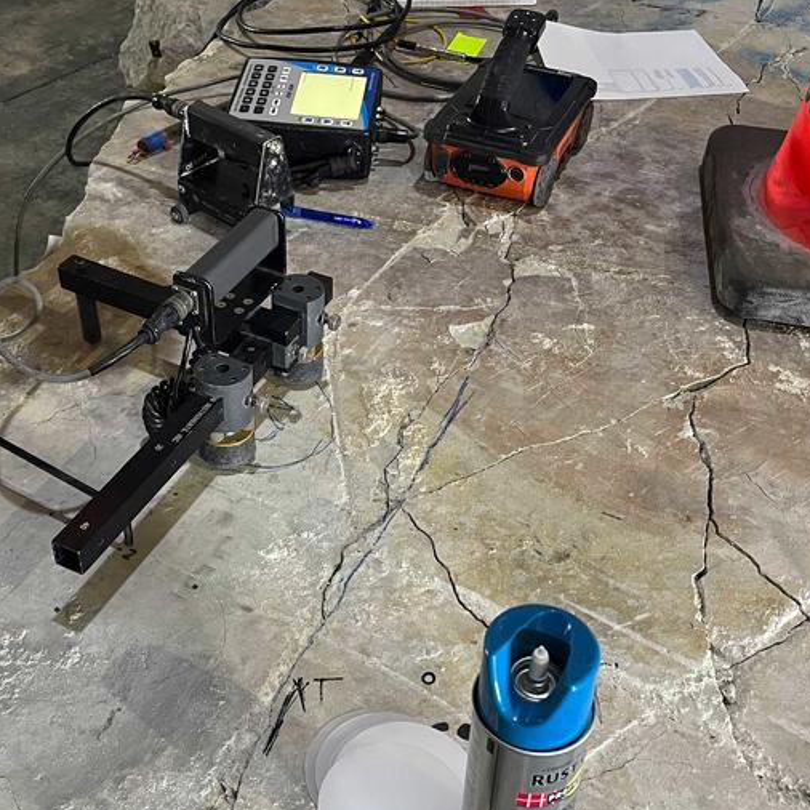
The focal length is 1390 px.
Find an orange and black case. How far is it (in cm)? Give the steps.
Position in the image: (511, 122)
Edges: (461, 188), (541, 15)
Size in pixels = sqrt((541 - 461)^2 + (188 - 15)^2) = 191 px
Real size: about 21.0 cm
Distance from the camera = focal length * real size / size in pixels = 1390 * 21.0 / 191 = 152.8 cm
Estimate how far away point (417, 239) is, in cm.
151.1
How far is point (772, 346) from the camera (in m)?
1.374
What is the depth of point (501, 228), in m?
1.530
